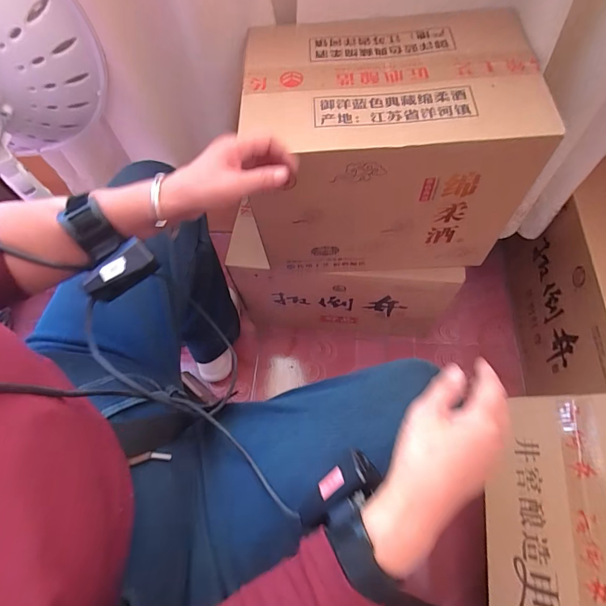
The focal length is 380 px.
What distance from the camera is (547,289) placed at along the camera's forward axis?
785 millimetres

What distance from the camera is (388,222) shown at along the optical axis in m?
0.555

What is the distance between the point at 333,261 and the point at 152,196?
0.348 meters

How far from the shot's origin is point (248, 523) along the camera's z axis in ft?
1.209

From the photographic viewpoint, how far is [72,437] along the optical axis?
25.3cm

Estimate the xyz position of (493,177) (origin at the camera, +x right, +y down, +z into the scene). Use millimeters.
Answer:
(245, -162, 481)

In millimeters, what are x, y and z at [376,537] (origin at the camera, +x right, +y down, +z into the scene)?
(49, 156, 251)

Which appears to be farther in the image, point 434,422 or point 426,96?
point 426,96

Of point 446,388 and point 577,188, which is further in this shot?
point 577,188

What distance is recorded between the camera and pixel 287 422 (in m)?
0.419

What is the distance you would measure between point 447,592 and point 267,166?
32.01 inches

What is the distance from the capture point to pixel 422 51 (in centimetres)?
51.0

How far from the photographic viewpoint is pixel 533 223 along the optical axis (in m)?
0.765

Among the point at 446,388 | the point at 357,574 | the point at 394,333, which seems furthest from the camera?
the point at 394,333

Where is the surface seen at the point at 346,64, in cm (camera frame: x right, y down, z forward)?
(5.9, -32.4, 51.0)

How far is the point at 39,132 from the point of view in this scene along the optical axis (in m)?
0.605

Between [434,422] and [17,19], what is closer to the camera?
[434,422]

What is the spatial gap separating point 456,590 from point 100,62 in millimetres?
1095

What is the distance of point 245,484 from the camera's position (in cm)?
38.6

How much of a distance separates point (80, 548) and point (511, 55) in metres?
0.669

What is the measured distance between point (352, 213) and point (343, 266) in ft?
0.467

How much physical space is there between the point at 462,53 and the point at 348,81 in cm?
15.9

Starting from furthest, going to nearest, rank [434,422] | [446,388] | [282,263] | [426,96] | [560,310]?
[560,310], [282,263], [426,96], [446,388], [434,422]
